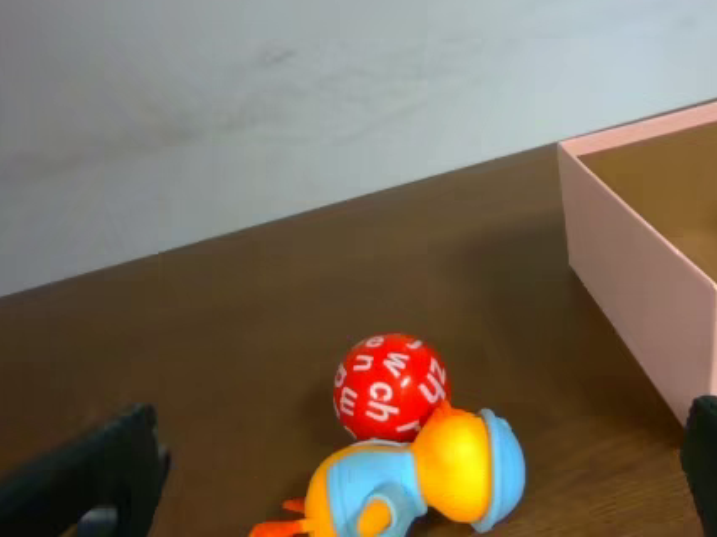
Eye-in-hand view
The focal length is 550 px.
Which of the ball or the orange-and-blue duck toy has the larger y coordinate if y increases downward in the image?
(a) the orange-and-blue duck toy (b) the ball
(a) the orange-and-blue duck toy
Reading the photo as a north-up map, which of the ball or the orange-and-blue duck toy would you reach first when walking in from its northern edge?
(a) the ball (b) the orange-and-blue duck toy
(a) the ball
